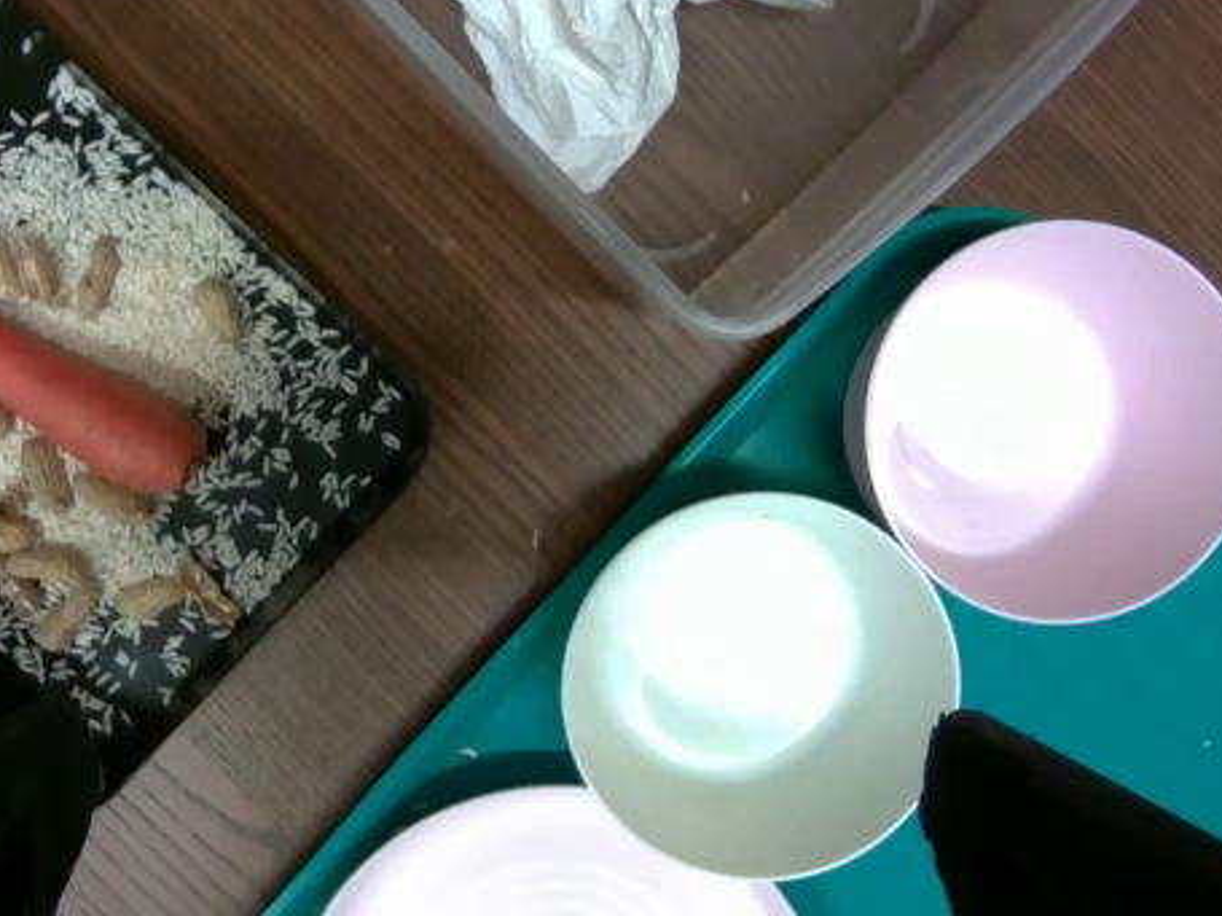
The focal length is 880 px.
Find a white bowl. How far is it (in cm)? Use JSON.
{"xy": [764, 648], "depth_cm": 29.6}
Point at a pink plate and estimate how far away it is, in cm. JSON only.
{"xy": [525, 852], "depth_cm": 30.5}
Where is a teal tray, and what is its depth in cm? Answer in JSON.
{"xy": [1199, 697], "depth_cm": 30.8}
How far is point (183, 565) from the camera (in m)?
0.302
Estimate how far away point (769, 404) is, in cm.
29.9
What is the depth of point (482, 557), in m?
0.307
